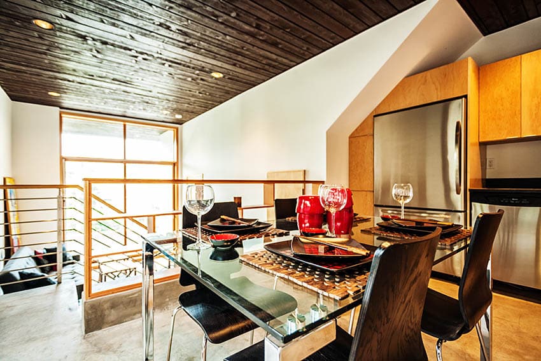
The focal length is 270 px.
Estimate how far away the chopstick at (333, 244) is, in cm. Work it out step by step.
Endpoints: (298, 237), (369, 253)
True size ≈ 22.2 cm
Size in the image = sqrt((369 - 298)^2 + (253 - 237)^2) = 73 px
Distance from the camera = focal length * true size / size in the image = 270 * 22.2 / 73 = 82.1 cm
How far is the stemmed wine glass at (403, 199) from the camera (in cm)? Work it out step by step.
Endpoints: (402, 183), (402, 218)
True size ≈ 19.5 cm
Size in the image = 218 - 183 = 35 px
Distance from the camera = focal length * true size / size in the image = 270 * 19.5 / 35 = 150.4 cm
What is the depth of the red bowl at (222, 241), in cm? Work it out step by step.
Endpoints: (208, 239), (239, 239)
True size ≈ 11.4 cm
Size in the image = 239 - 208 = 31 px
Distance from the camera = focal length * true size / size in the image = 270 * 11.4 / 31 = 99.3 cm
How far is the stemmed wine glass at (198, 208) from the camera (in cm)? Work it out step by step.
Endpoints: (199, 184), (199, 250)
True size ≈ 27.2 cm
Size in the image = 250 - 184 = 66 px
Distance from the camera = focal length * true size / size in the image = 270 * 27.2 / 66 = 111.3 cm
